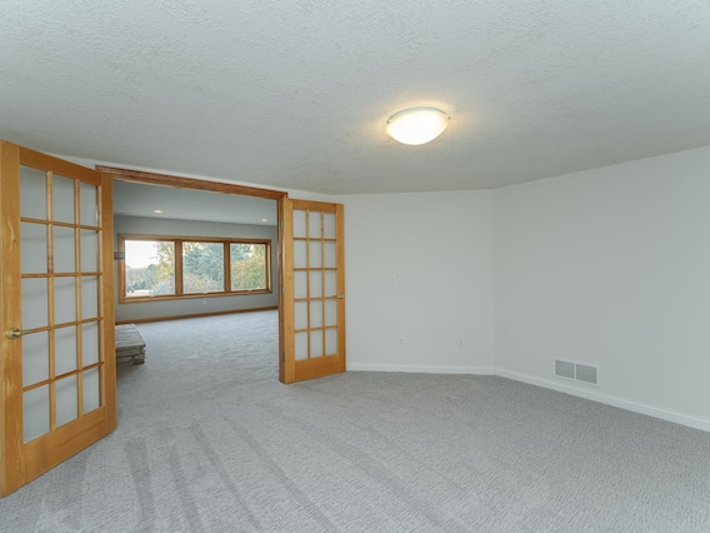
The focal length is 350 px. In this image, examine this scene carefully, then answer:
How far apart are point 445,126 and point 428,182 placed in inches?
64.9

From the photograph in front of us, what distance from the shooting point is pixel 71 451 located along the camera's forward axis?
2369 millimetres

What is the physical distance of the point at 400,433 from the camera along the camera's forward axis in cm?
271

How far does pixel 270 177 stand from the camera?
3.46 metres

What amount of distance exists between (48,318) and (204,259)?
284 inches

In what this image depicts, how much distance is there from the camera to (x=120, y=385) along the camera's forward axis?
383 cm

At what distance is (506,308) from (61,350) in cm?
417

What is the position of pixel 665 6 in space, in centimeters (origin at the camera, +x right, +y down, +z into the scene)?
(108, -90, 122)

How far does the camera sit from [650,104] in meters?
1.97

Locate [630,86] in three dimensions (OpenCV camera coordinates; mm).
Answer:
(1384, -901, 1767)

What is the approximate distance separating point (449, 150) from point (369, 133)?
2.47ft

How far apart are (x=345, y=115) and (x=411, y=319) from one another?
2856mm

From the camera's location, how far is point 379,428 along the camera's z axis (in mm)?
2794

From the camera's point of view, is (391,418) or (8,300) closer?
(8,300)

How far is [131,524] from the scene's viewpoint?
175 cm

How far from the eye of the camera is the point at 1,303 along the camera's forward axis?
1.95 meters

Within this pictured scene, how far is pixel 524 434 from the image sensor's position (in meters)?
2.69

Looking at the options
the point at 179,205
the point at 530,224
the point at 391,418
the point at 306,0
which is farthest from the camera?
the point at 179,205

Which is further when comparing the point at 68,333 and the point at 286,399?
the point at 286,399

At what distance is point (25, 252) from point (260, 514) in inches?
88.8

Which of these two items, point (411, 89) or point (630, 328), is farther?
point (630, 328)

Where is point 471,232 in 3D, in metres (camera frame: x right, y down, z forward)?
(1.41, -0.41, 4.21)

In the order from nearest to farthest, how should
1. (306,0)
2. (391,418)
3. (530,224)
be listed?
1. (306,0)
2. (391,418)
3. (530,224)
